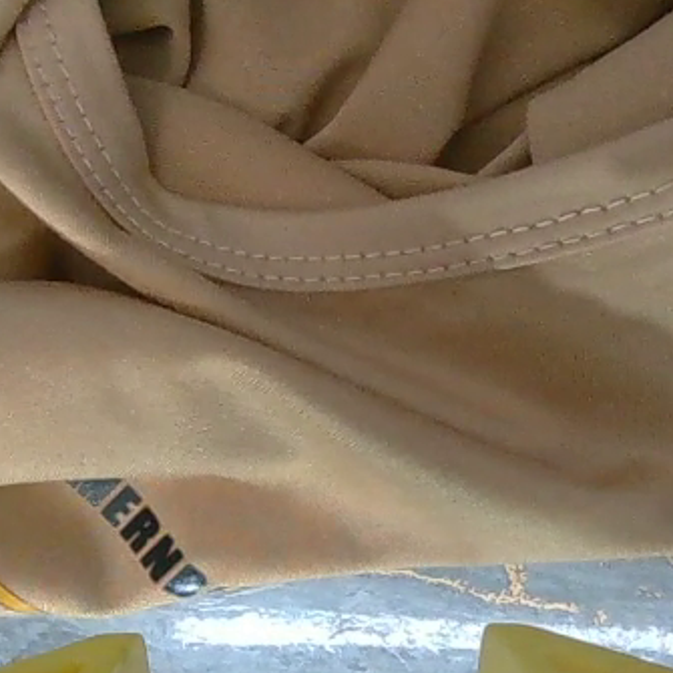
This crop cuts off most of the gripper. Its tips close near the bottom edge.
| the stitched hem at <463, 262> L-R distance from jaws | Right: 2.1cm. |
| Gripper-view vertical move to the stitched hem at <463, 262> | Up. |
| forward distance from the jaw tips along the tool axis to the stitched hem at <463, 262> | 3.8cm. |
